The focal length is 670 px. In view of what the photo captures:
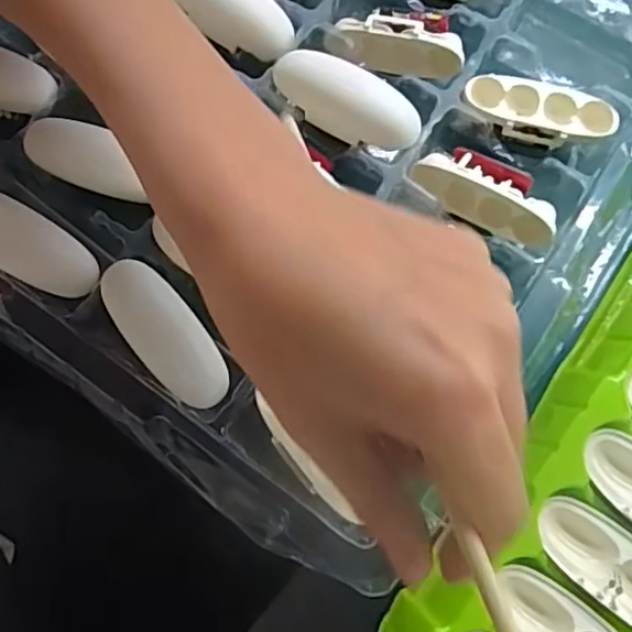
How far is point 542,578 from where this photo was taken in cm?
26.8

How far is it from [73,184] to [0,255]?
4.4 centimetres

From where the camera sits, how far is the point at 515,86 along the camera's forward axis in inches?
11.79

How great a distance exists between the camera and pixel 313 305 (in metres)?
0.159

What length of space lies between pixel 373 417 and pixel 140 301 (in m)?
0.129

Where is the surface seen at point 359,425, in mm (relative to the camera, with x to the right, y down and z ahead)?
(10, 26, 169)

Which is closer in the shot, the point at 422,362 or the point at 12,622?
the point at 422,362

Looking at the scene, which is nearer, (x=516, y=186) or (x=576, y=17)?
(x=516, y=186)

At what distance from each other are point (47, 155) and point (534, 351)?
0.221 metres

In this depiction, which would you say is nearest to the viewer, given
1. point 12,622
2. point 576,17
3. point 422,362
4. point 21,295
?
point 422,362

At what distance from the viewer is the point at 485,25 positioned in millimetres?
305

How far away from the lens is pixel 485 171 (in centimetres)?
29.1

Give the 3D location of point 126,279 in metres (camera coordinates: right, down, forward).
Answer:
(-0.075, -0.015, 0.258)

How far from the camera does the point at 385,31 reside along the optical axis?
11.80 inches

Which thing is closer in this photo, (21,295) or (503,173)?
(21,295)

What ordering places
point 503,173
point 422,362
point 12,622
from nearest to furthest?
point 422,362
point 503,173
point 12,622

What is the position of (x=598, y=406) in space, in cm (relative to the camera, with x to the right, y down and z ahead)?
(10.8, 3.4, 27.4)

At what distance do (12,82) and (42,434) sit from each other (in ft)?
1.124

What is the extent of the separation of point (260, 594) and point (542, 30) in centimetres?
45.5

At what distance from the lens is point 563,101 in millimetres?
302

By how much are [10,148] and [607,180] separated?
0.254m

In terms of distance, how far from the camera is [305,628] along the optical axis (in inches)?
52.29

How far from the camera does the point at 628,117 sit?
299 millimetres
